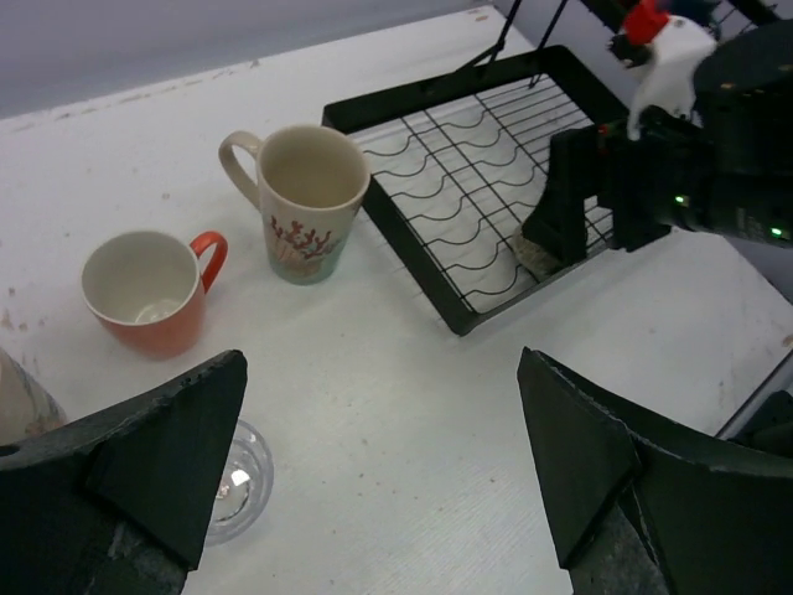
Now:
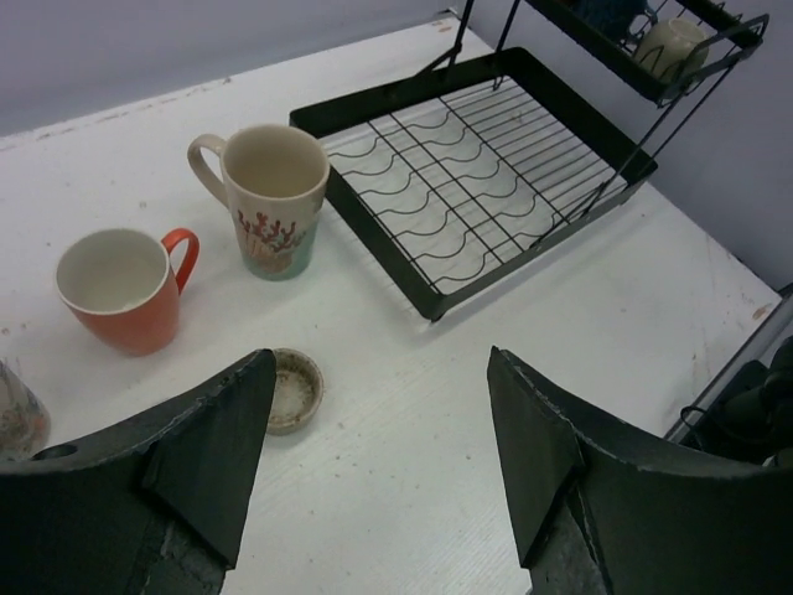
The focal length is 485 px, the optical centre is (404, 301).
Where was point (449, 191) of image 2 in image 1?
[482, 197]
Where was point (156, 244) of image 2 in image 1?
[185, 248]
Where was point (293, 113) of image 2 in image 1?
[327, 107]
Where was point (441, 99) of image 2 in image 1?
[477, 97]
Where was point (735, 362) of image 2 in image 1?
[761, 392]
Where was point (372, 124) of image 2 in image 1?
[405, 120]
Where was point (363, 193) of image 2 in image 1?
[395, 196]
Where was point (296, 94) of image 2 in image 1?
[327, 82]
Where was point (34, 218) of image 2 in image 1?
[53, 206]
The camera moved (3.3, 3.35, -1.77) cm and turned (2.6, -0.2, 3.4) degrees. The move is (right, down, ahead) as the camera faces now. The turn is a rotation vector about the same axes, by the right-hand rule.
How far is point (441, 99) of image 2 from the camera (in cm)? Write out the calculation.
Same point in image 1: (477, 97)
Lens distortion: small
Corrected for the turn = (477, 97) rotated by (-2.6, 0.2, -3.4) degrees = (466, 118)
Parallax in x = 466 - 441 = 25 px
Pixels from centre = 466 - 404 = 62 px
Depth = (focal length * move right - pixels from centre * move ahead) / parallax = (485 * 3.3 - 62 * (-1.77)) / 25 = (1600.5 - (-109.74)) / 25 = 1710.24 / 25 = 68.4 cm
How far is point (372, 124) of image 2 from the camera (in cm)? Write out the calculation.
Same point in image 1: (405, 120)
Lens distortion: small
Corrected for the turn = (405, 120) rotated by (-2.6, 0.2, -3.4) degrees = (397, 145)
Parallax in x = 397 - 372 = 25 px
Pixels from centre = 397 - 404 = -7 px
Depth = (focal length * move right - pixels from centre * move ahead) / parallax = (485 * 3.3 - (-7) * (-1.77)) / 25 = (1600.5 - 12.39) / 25 = 1588.11 / 25 = 63.5 cm
